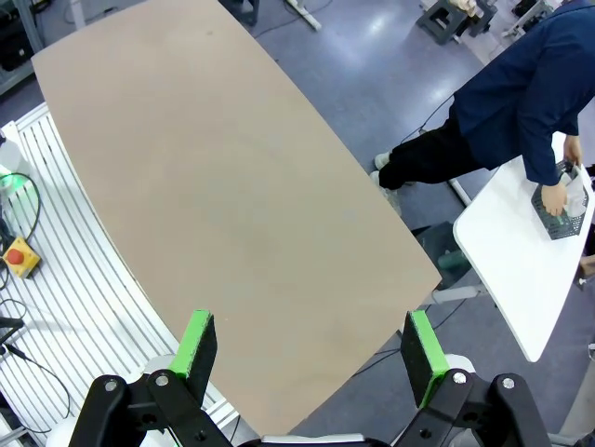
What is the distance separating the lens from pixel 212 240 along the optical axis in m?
0.694

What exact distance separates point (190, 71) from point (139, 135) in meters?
0.229

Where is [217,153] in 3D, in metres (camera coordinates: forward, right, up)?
(0.747, -0.189, 0.178)

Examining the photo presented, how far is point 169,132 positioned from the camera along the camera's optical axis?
72.5cm

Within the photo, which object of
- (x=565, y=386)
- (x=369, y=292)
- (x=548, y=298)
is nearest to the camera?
(x=369, y=292)

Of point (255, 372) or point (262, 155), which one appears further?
point (262, 155)

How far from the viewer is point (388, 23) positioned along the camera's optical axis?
247.2 centimetres

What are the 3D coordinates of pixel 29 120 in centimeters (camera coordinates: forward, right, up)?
(74.3, -81.9, 33.3)

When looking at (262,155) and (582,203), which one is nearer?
(262,155)

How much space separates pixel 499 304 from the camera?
0.900 m

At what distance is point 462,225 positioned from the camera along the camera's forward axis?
3.021 ft

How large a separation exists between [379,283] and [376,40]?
2296mm

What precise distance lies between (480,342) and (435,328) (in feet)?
1.342

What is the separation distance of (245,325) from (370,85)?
79.01 inches

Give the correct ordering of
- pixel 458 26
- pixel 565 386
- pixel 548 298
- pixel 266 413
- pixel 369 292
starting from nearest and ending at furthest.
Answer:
1. pixel 266 413
2. pixel 369 292
3. pixel 548 298
4. pixel 565 386
5. pixel 458 26

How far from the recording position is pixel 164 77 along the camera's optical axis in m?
0.758

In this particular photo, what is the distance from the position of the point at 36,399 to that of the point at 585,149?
5613 mm

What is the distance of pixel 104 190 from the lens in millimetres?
647

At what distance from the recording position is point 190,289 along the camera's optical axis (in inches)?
25.76

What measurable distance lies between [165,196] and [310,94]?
1549mm

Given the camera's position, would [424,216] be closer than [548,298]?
No

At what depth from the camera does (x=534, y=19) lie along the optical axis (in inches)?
135.83

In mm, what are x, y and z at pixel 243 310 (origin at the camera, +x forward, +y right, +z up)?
(674, -115, -165)
